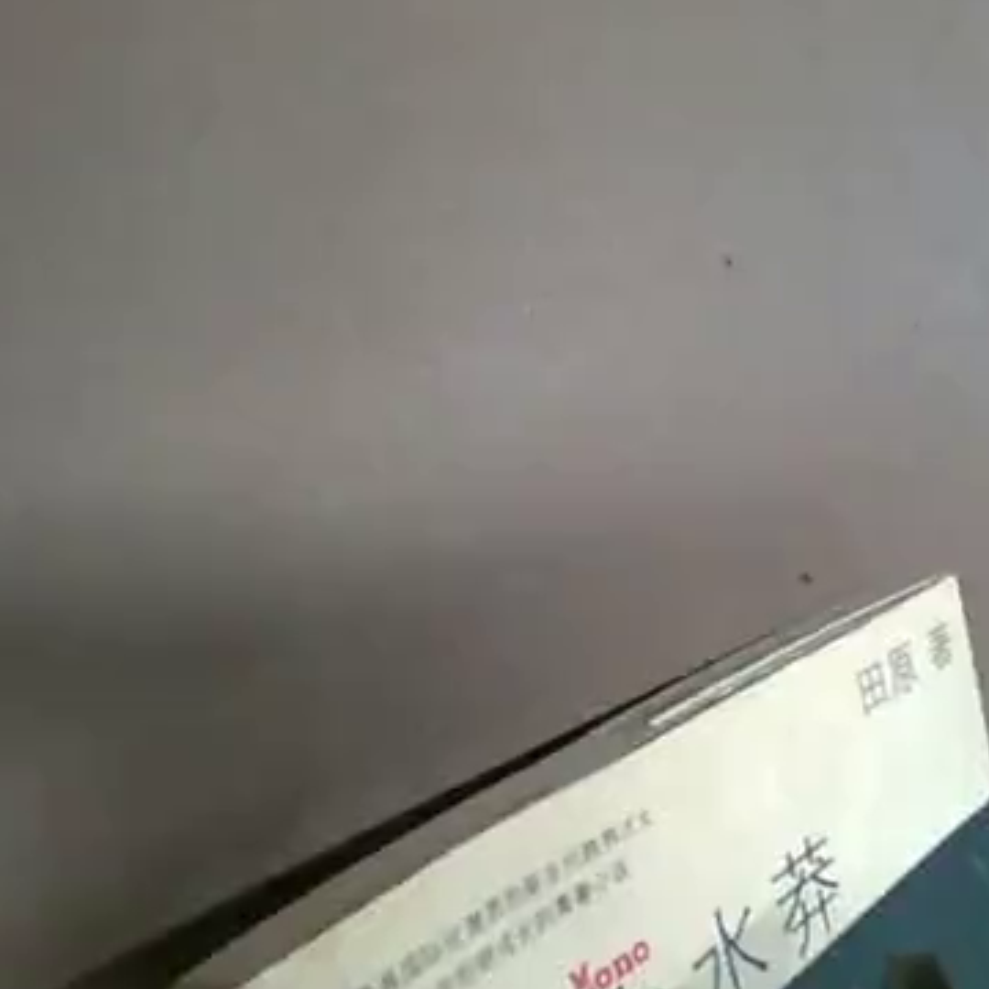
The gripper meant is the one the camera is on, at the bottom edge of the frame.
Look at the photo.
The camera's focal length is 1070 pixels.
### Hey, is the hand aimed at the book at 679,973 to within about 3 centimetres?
Yes

